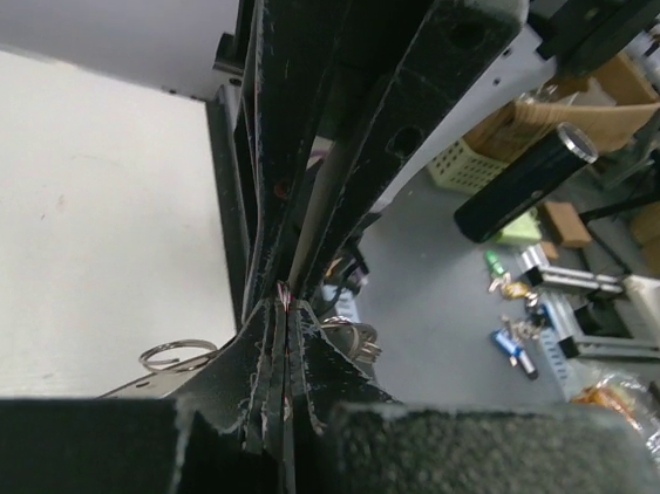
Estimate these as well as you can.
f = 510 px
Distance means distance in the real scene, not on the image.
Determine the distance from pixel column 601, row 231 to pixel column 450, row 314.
Going straight from pixel column 601, row 231 to pixel column 450, row 314 covers 319.0 cm.
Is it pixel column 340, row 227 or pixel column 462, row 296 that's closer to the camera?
Comparing pixel column 340, row 227 and pixel column 462, row 296, the smaller distance from the camera belongs to pixel column 340, row 227.
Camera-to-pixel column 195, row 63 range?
From where the picture was taken, pixel column 195, row 63 is about 68.1 cm away.
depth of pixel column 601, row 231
The estimated depth of pixel column 601, row 231 from the camera is 344.5 cm.
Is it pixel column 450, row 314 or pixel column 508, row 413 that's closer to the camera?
The nearer to the camera, of pixel column 450, row 314 and pixel column 508, row 413, is pixel column 508, row 413.
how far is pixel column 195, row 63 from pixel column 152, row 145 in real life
Going straight from pixel column 152, row 145 to pixel column 195, row 63 covers 16.8 cm.
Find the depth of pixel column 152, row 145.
From where the picture was taken, pixel column 152, row 145 is about 57.9 cm away.
